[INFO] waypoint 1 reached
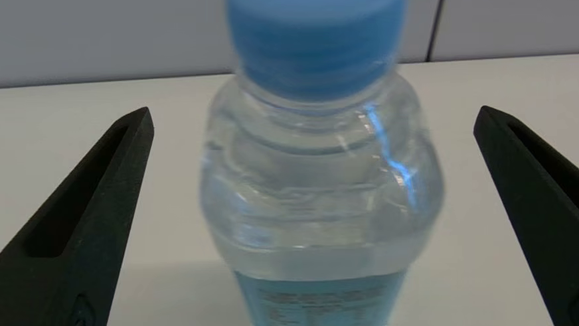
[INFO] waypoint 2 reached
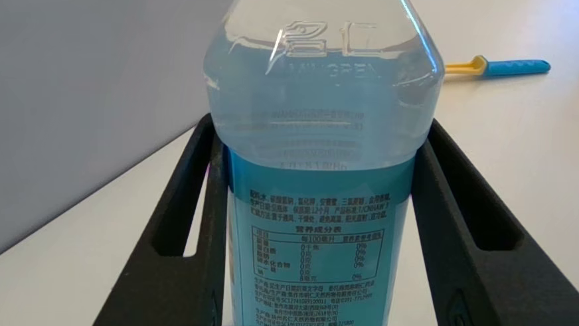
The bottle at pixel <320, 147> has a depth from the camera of 97 millimeters.
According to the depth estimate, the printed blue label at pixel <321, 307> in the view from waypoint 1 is 128 millimeters from the camera.
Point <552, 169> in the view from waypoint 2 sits 303 millimeters from the camera.
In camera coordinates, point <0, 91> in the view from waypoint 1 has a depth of 325 millimeters.
